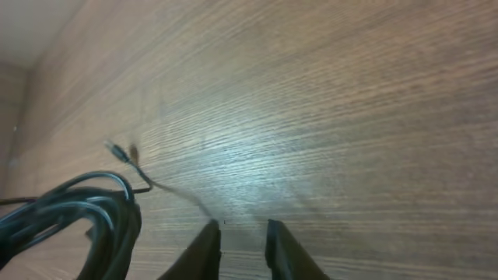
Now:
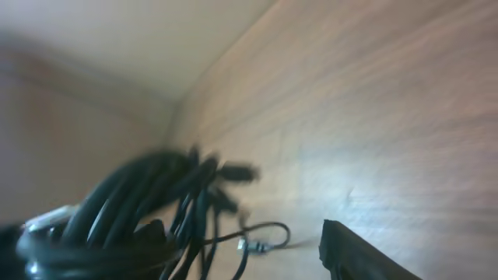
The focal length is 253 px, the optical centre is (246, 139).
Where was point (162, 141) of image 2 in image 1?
[11, 120]
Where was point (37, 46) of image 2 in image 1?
out of view
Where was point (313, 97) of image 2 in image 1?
[171, 49]
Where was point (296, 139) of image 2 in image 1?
[158, 94]
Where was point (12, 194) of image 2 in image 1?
out of view
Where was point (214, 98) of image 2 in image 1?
[72, 60]
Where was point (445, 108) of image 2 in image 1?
[273, 48]
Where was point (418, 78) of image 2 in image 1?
[255, 22]
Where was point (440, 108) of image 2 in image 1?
[270, 48]
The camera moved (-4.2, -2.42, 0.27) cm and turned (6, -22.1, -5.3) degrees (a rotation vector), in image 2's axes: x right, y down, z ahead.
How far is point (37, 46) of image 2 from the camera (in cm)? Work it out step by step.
Same point in image 1: out of view, so can't triangulate
Estimated depth ≈ 74.1 cm
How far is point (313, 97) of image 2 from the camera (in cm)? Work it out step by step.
Same point in image 1: (171, 49)
Lens distortion: small
With the camera's turn undone = (171, 49) rotated by (-6, 22.1, 5.3) degrees = (278, 79)
Disparity in x = 278 − 313 = -35 px
Pixels from centre = 278 − 246 = 32 px
Depth = (focal length × move right − pixels from centre × move ahead) ÷ disparity = (253 × (-4.2) − 32 × 0.27) ÷ (-35) = (-1062.6 − 8.64) ÷ (-35) = -1071.24 ÷ (-35) = 30.6 cm
